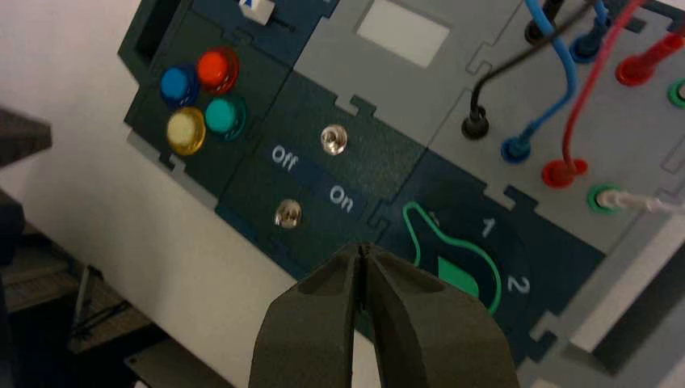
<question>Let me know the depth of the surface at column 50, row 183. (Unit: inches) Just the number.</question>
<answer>16.7</answer>
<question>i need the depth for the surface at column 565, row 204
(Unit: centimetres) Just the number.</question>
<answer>16.6</answer>
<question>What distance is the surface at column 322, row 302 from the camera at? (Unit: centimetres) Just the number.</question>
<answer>8.5</answer>
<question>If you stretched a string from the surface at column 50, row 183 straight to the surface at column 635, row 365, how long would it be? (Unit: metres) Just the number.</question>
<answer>0.570</answer>
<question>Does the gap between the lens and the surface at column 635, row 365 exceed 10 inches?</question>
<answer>no</answer>
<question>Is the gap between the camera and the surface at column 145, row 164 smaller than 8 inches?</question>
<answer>no</answer>
